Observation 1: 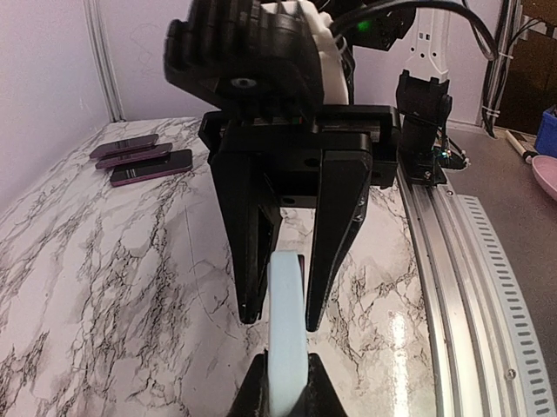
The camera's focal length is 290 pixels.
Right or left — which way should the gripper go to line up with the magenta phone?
left

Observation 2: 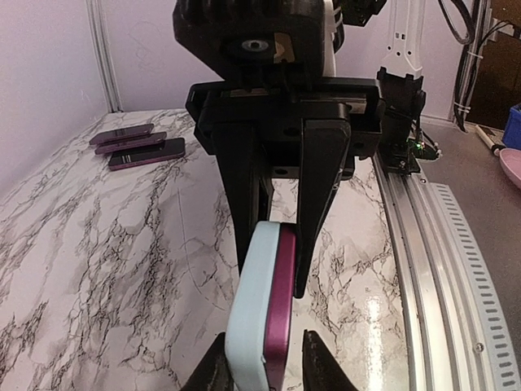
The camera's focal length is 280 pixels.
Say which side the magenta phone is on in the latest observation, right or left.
left

